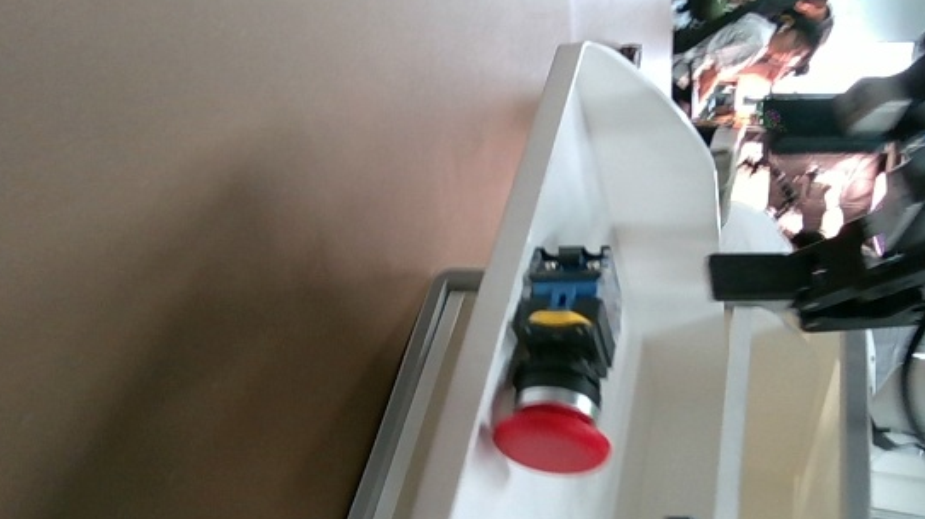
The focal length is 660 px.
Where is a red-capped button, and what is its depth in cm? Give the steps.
Position in the image: (554, 438)
Edges: (498, 424), (609, 452)
Size in the image = √((609 − 498)² + (452 − 424)²) = 114 px
True size ≈ 3.8 cm
Depth = focal length × true size / size in the image = 660 × 3.8 / 114 = 22.0 cm
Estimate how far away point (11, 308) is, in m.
0.215
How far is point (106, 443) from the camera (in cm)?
25.0
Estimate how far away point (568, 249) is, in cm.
24.5
